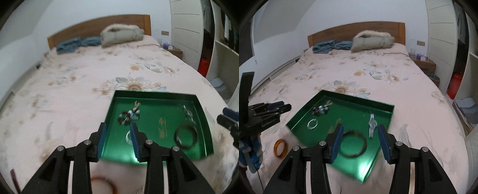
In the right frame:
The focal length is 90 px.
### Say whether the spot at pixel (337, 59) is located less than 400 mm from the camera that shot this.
No

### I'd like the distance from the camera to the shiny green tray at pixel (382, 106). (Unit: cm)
28.0

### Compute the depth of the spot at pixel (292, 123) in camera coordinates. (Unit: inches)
10.2

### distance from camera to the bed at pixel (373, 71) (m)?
0.535

